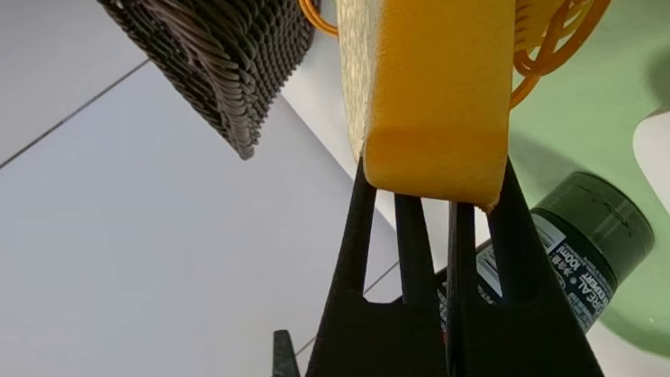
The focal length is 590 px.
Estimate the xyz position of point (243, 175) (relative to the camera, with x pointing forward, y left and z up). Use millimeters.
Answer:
(748, 114, 18)

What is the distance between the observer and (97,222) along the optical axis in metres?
0.71

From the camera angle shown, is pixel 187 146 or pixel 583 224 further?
pixel 187 146

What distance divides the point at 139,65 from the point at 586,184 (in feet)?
2.00

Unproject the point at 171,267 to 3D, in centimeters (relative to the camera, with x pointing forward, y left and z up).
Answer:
(72.8, 19.6, -9.4)

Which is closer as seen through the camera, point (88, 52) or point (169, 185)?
point (88, 52)

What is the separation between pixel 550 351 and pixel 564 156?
0.20 m

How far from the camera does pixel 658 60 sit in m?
0.17

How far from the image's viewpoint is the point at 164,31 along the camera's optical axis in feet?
1.63

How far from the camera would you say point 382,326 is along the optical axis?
0.259ft

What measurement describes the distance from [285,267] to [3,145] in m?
0.36

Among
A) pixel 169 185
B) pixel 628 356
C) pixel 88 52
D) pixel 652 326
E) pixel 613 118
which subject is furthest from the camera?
pixel 169 185

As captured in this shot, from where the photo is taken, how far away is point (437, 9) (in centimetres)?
7.8

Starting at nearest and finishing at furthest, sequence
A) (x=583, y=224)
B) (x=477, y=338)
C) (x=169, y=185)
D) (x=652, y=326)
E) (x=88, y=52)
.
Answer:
(x=477, y=338)
(x=583, y=224)
(x=652, y=326)
(x=88, y=52)
(x=169, y=185)

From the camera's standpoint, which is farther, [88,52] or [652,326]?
[88,52]

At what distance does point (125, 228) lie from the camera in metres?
0.72

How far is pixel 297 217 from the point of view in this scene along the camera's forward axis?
0.76 meters

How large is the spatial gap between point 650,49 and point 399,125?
12.7 centimetres

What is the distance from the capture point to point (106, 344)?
2.339ft

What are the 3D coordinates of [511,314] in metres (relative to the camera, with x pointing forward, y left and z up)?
(0.078, -0.024, -0.017)

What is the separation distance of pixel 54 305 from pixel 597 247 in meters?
0.65

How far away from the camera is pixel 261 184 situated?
2.465ft

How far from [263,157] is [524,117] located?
20.57 inches
